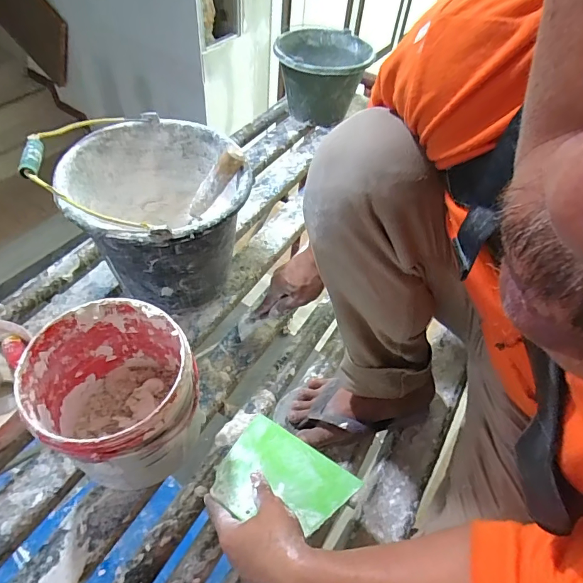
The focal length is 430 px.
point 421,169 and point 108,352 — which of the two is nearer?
point 421,169

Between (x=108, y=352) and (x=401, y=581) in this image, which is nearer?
(x=401, y=581)

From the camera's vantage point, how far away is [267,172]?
1015 millimetres

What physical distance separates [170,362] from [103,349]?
9.1cm

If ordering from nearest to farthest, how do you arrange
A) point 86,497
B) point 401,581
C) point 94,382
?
1. point 401,581
2. point 86,497
3. point 94,382

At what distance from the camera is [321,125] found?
114.6 centimetres

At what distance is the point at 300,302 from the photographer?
2.175 ft

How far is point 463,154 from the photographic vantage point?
28.8 cm

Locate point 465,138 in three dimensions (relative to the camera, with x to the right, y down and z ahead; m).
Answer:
(0.114, -0.101, 0.280)

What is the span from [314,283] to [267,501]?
12.20 inches

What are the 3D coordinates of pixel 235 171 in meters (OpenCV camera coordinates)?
(-0.084, -0.179, 0.637)

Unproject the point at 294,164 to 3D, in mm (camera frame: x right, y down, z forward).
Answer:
(8, -311, 1040)

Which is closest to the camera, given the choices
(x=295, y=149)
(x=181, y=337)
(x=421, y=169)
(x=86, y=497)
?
(x=421, y=169)

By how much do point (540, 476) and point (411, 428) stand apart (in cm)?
36.7

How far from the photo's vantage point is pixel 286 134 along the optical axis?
44.32 inches

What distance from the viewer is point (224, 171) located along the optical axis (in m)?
0.635

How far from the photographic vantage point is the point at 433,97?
0.291 m

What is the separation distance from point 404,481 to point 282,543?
0.259 metres

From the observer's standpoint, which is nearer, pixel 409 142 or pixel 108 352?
pixel 409 142

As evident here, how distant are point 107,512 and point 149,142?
1.832 ft

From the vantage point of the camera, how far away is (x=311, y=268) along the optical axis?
647mm

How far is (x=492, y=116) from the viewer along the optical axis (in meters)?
0.260

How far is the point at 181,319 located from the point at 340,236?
1.430 ft
